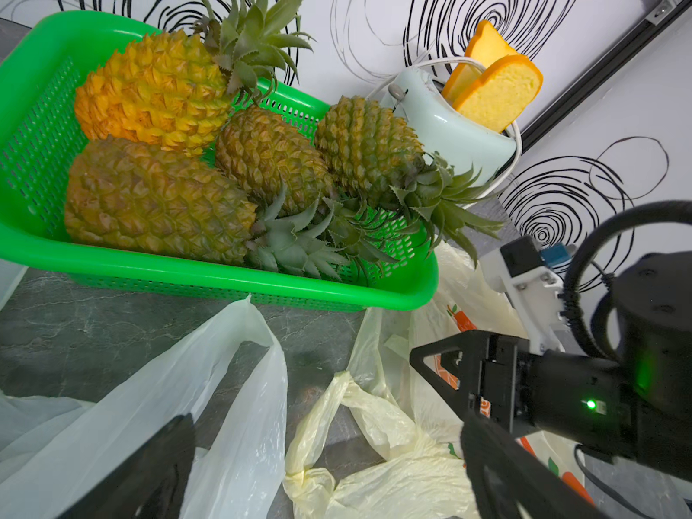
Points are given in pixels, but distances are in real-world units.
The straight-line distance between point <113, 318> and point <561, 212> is 873 millimetres.
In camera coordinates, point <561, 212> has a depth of 725 millimetres.
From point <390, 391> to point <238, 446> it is 179 millimetres.
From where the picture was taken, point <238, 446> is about 199 millimetres away.
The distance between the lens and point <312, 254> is 274 millimetres.
